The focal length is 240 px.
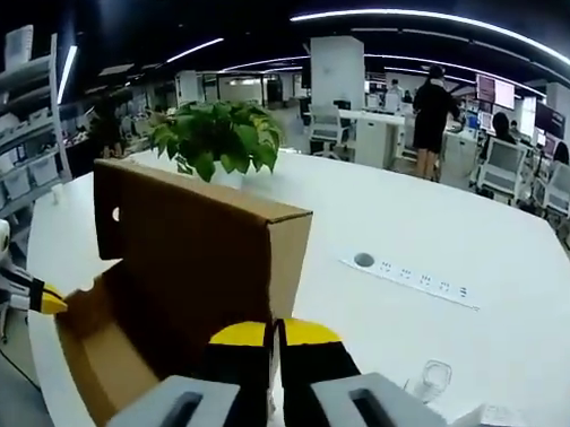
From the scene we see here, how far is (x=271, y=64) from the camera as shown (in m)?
5.226

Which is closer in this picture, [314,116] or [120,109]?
[314,116]

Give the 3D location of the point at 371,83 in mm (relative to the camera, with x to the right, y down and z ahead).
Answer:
(2231, -3315, 5127)

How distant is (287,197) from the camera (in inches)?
27.39

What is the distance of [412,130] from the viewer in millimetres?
2494

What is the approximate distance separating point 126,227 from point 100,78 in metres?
6.825

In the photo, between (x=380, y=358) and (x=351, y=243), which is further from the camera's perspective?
(x=351, y=243)

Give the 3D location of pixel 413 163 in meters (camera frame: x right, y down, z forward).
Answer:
(1.630, -0.636, 2.662)

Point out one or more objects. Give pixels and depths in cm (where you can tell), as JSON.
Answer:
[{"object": "white power strip", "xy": [409, 276], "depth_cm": 38.8}, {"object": "potted plant", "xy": [217, 134], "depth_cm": 55.9}, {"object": "lid", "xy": [200, 247]}]

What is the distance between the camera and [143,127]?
467.6 cm

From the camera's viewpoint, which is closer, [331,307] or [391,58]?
[331,307]

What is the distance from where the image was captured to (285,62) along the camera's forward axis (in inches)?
203.94

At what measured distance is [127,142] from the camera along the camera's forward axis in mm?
4467

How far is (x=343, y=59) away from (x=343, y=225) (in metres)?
5.473

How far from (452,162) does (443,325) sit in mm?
2729

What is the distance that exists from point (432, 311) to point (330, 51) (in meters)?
5.808

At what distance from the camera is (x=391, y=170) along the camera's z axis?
301.5cm

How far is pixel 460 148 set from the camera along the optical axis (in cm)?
211.8
